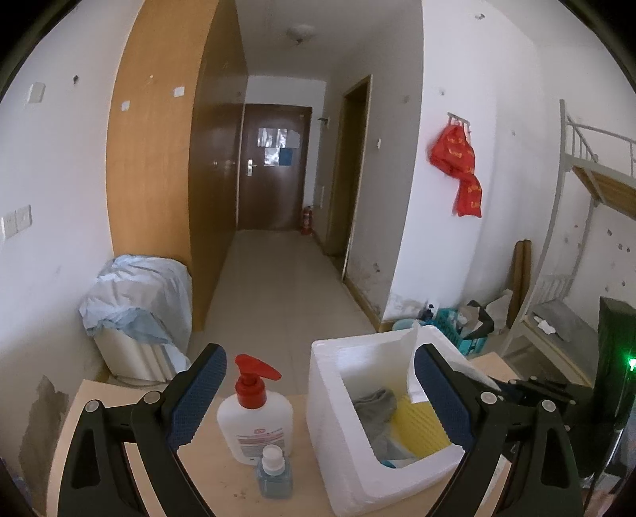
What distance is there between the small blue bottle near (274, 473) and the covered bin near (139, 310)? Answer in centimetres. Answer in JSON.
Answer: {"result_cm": 101.7}
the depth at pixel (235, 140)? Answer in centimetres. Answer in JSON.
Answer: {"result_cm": 261.7}
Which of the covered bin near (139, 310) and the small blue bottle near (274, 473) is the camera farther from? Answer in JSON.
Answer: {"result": "covered bin"}
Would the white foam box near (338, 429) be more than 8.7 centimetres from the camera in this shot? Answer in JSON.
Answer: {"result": true}
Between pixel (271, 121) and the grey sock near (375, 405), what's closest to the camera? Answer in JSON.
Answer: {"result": "grey sock near (375, 405)"}
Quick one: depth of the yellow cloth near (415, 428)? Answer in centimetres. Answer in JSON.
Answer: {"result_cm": 25.6}
